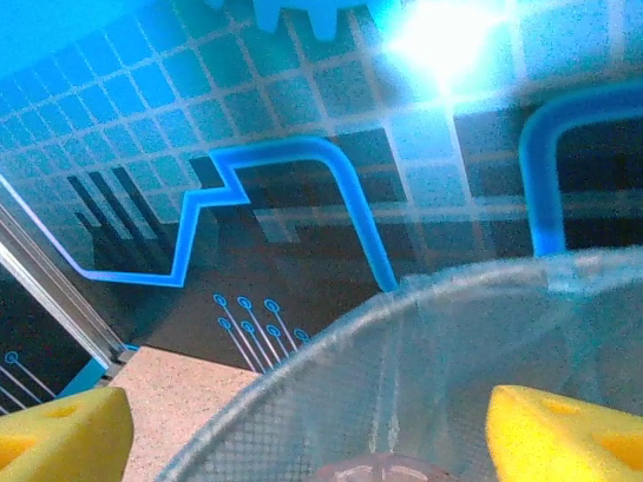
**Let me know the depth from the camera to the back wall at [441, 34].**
224 millimetres.

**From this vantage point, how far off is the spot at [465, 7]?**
212 millimetres.

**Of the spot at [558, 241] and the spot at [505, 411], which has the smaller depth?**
The spot at [505, 411].

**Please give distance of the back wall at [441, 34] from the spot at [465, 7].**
16 millimetres.

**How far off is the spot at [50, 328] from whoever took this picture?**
684 millimetres.

